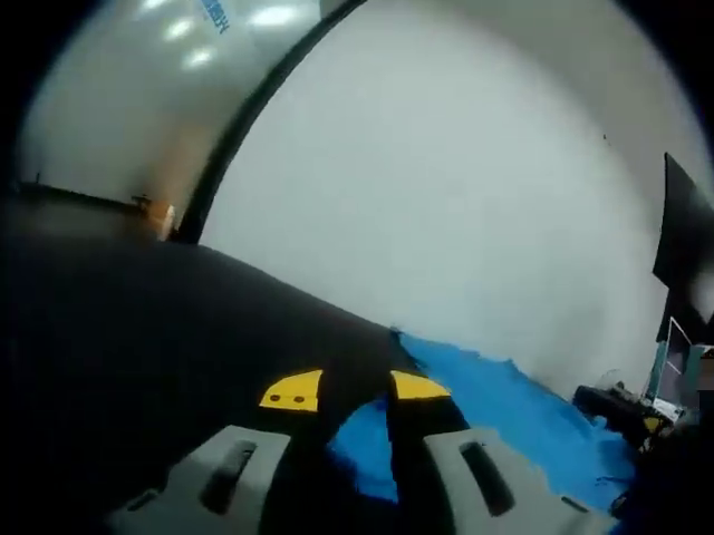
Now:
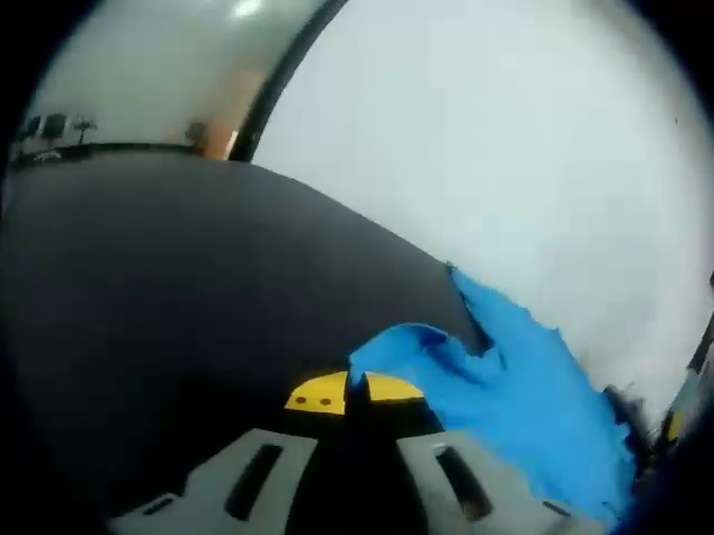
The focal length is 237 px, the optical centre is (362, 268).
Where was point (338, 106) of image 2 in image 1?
[309, 136]
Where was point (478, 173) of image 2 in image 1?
[481, 202]
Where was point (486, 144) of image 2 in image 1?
[485, 167]
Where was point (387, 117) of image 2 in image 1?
[369, 145]
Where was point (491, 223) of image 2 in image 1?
[504, 259]
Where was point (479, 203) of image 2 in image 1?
[488, 238]
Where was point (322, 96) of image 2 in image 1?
[290, 126]
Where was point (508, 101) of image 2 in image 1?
[497, 119]
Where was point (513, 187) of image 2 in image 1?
[521, 213]
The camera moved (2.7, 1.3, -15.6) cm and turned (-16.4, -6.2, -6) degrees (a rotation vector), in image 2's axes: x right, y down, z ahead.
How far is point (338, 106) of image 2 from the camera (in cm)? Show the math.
Same point in image 1: (309, 136)
Lens distortion: too large to triangulate
Estimated depth ≈ 51.1 cm
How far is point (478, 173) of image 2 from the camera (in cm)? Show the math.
Same point in image 1: (481, 202)
Lens distortion: too large to triangulate
Estimated depth ≈ 52.6 cm
